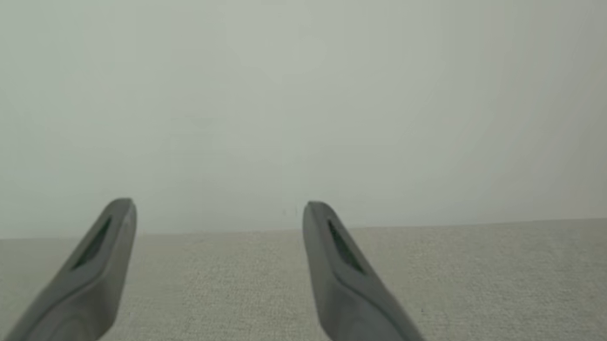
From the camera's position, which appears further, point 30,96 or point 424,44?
point 30,96

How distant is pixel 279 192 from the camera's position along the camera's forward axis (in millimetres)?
701

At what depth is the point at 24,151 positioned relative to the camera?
0.704m

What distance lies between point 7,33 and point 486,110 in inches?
29.47

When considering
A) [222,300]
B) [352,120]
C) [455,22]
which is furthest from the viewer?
[352,120]

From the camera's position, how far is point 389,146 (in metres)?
0.661

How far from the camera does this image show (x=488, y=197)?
68.3cm

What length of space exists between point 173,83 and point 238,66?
0.352ft

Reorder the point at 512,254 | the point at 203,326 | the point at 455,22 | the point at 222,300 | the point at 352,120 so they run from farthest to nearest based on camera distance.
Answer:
the point at 352,120, the point at 455,22, the point at 512,254, the point at 222,300, the point at 203,326

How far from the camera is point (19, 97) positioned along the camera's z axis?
2.184ft

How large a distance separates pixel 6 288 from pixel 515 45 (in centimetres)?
65.8

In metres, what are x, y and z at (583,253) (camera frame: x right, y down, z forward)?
(0.221, 0.066, 0.383)

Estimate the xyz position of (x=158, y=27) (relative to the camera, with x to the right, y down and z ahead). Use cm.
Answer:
(-21.8, -21.7, 61.1)

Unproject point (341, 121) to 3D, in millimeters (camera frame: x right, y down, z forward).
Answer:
(54, -73, 650)

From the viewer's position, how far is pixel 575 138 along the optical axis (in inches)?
25.27

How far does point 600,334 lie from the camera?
29.1 centimetres

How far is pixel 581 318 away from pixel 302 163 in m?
0.426

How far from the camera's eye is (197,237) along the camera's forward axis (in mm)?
453

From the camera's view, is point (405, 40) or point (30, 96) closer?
point (405, 40)

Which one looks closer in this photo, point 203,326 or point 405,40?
point 203,326

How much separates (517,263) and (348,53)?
353mm

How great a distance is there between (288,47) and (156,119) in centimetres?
24.2

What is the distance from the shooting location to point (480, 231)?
434mm
